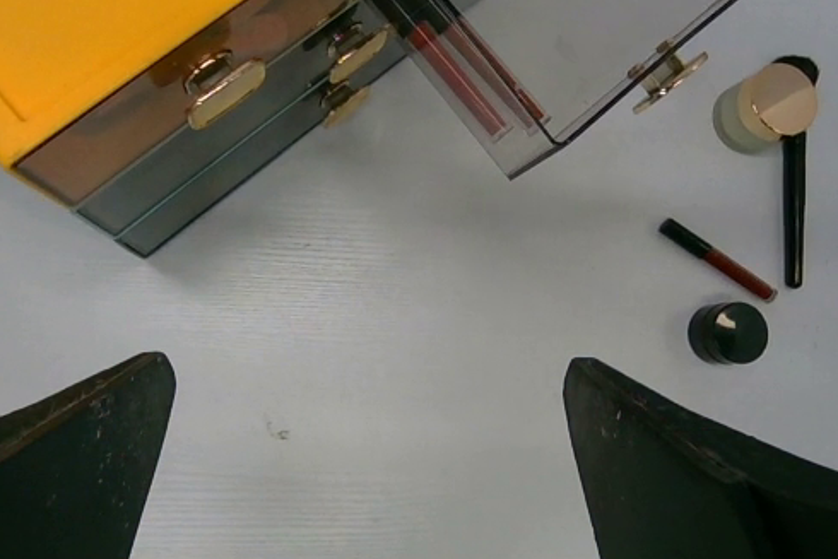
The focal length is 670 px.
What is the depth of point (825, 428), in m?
0.513
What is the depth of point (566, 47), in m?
0.515
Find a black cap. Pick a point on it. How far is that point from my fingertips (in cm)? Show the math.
Where the fingertips would meet: pixel (368, 367), depth ≈ 14.9 cm
Black cap: pixel (729, 332), depth ≈ 47.4 cm
Forward = object depth − fingertip depth = 47.4 − 14.9 = 32.5 cm
Right of the fingertips ≈ 24.5 cm
Down from the fingertips ≈ 1.2 cm
Distance = √(forward² + right² + down²) = √(32.5² + 24.5² + 1.2²) = 40.7 cm
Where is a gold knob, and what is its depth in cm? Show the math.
Location: (219, 88)
Edge pixels: (203, 61), (235, 107)
Span in the image = √((235 − 203)² + (107 − 61)²) = 56 px
Physical span ≈ 2.2 cm
Distance = focal length × physical span / span in the image = 670 × 2.2 / 56 = 26.3 cm
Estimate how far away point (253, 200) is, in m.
0.466
